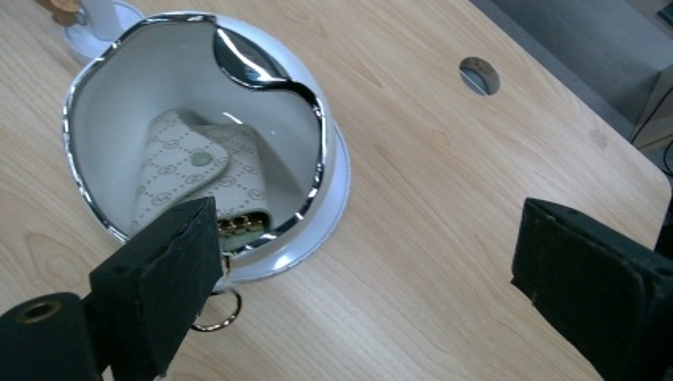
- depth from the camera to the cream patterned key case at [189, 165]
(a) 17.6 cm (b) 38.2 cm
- a
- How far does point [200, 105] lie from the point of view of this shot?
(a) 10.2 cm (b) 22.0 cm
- b
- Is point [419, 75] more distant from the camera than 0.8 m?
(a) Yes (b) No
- b
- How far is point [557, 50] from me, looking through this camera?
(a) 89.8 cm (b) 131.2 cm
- b
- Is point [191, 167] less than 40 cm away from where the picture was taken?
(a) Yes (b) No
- a
